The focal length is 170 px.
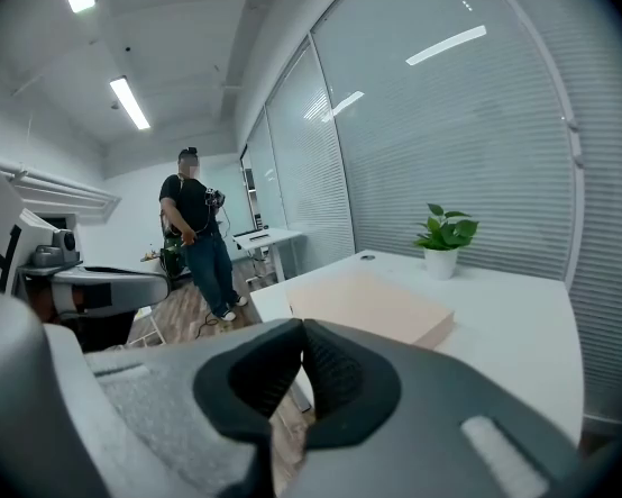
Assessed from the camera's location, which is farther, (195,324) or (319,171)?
(195,324)

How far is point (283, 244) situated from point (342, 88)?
1854 mm

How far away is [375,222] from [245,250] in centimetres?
109.8

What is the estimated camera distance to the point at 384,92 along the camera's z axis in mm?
602

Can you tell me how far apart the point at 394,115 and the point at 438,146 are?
0.263 m

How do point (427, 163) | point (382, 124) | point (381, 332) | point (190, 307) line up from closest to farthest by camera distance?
point (381, 332) < point (427, 163) < point (382, 124) < point (190, 307)

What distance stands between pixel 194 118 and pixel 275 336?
182.21 inches

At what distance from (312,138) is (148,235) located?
360.3cm

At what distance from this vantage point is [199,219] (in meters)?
1.339

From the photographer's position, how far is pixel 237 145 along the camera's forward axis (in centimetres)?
317.7

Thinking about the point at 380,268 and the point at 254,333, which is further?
the point at 380,268

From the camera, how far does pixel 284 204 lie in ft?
6.289

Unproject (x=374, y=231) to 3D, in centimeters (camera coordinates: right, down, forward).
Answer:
(37.5, -10.3, 96.8)

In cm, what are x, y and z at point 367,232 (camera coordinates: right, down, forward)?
(35.0, -10.1, 101.7)

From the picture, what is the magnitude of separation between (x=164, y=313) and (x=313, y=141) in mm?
2819

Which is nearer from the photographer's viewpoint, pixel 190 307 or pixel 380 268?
pixel 380 268

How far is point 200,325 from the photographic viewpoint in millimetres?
1622

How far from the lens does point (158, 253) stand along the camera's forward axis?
7.881 ft

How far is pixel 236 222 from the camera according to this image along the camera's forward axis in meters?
3.433

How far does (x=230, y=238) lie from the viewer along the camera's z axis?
342.5 cm

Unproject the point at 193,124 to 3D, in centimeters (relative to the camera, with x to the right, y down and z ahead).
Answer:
(-257.4, -271.0, 267.4)

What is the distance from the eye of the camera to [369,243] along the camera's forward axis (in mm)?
1025

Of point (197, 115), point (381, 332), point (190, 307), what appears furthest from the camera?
point (197, 115)
